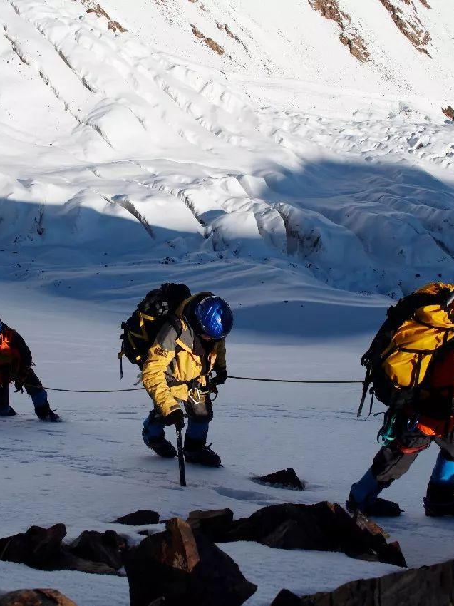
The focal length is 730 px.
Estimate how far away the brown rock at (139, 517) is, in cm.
342.0
